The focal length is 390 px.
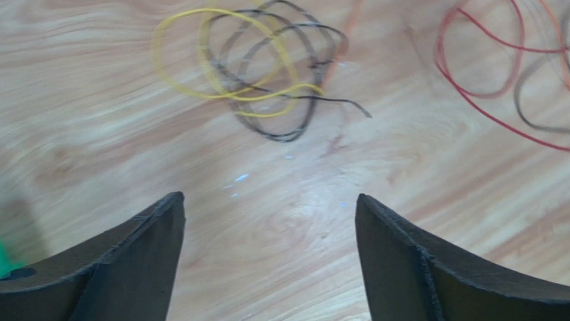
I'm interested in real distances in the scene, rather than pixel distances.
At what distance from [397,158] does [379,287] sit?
0.198 meters

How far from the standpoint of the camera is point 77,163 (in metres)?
0.257

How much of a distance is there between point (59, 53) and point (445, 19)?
0.293 metres

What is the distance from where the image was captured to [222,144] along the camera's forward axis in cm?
27.8

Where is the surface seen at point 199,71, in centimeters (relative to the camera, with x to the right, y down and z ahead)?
(-6.2, -6.4, 27.5)

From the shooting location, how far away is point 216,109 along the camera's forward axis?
27.7 cm

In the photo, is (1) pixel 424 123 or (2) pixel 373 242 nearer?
(2) pixel 373 242

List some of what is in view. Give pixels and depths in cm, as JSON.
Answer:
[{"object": "bare table", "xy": [20, 74], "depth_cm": 25.0}]

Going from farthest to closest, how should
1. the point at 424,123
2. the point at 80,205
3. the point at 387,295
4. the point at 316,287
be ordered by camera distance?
the point at 424,123
the point at 316,287
the point at 80,205
the point at 387,295

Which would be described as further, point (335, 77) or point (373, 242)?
point (335, 77)

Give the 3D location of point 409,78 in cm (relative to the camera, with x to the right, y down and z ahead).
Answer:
(9.9, -6.5, 30.9)

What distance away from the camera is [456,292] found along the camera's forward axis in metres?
0.071

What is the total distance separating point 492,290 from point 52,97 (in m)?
0.277

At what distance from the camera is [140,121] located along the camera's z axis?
266mm

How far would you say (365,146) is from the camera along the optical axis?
30.0 centimetres

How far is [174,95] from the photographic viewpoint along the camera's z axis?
271mm

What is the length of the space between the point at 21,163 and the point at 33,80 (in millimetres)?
57

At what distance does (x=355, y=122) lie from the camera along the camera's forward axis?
11.77 inches
